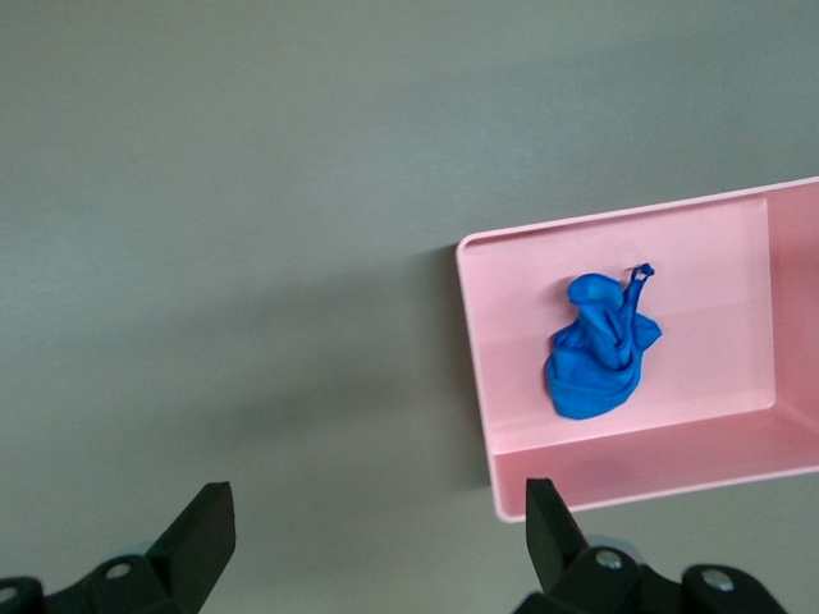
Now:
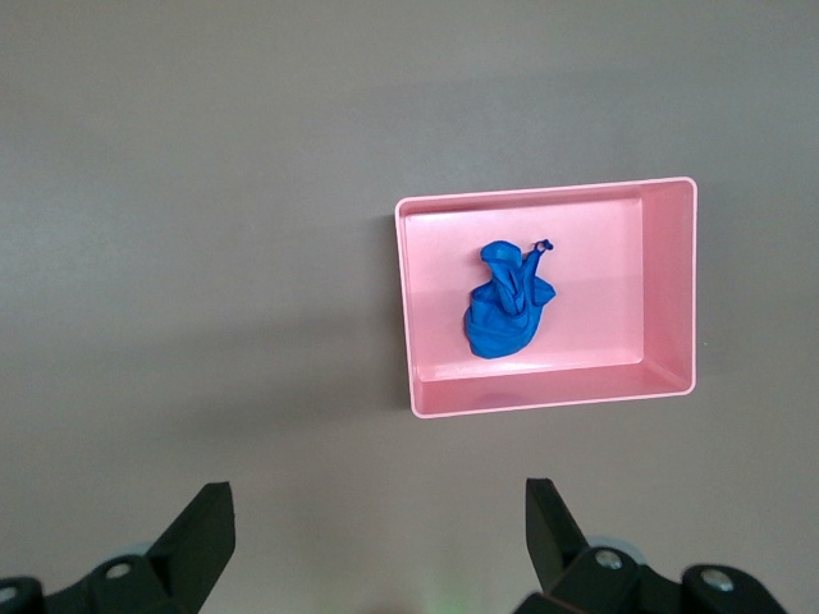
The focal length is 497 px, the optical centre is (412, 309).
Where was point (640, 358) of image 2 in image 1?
[772, 402]
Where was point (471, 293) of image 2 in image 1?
[551, 339]
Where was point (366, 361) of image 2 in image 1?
[422, 435]
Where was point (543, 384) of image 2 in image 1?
[655, 451]
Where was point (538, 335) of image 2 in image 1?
[640, 386]
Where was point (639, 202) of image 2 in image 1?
[763, 204]
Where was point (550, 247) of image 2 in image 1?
[652, 273]
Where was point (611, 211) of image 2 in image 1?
[725, 218]
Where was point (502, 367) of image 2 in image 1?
[596, 428]
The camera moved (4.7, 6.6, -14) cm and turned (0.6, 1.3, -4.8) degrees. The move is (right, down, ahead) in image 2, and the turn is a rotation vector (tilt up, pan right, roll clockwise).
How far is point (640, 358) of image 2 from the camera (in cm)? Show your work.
In image 1: (772, 402)
Lens distortion: small
Without the rotation = (772, 402) rotated by (-0.6, -1.3, 4.8) degrees = (747, 435)
Disparity in x = 747 - 640 = 107 px
Pixels from centre = 747 - 412 = 335 px
Depth = (focal length * move right - pixels from centre * move ahead) / disparity = (497 * 4.7 - 335 * (-14)) / 107 = (2335.9 - (-4690)) / 107 = 7025.9 / 107 = 65.7 cm
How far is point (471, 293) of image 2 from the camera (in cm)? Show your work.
In image 1: (551, 339)
Lens distortion: small
Without the rotation = (551, 339) rotated by (-0.6, -1.3, 4.8) degrees = (536, 355)
Disparity in x = 536 - 471 = 65 px
Pixels from centre = 536 - 412 = 124 px
Depth = (focal length * move right - pixels from centre * move ahead) / disparity = (497 * 4.7 - 124 * (-14)) / 65 = (2335.9 - (-1736)) / 65 = 4071.9 / 65 = 62.6 cm
